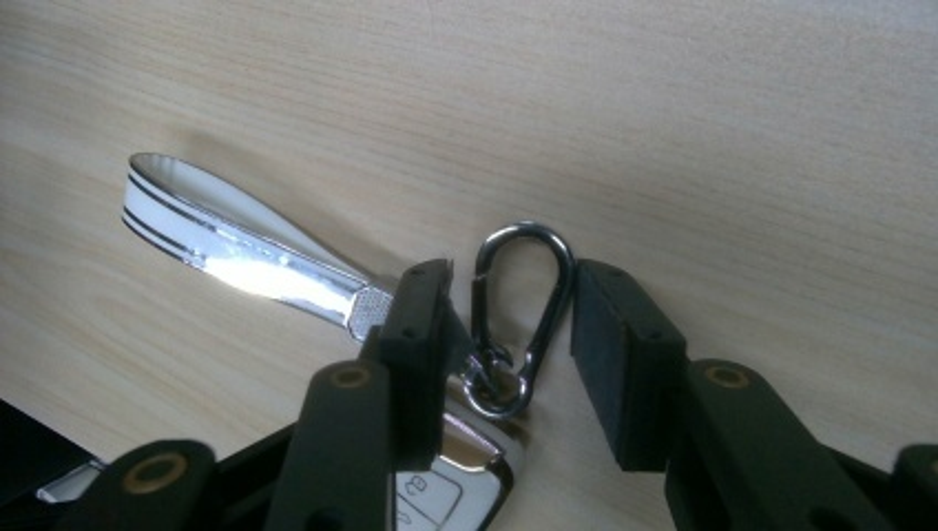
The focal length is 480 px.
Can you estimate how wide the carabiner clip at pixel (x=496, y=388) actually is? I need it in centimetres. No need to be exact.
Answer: 2 cm
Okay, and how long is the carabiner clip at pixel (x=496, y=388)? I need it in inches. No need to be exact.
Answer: 2 in
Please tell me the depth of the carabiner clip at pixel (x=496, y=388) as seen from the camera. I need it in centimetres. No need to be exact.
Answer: 11 cm
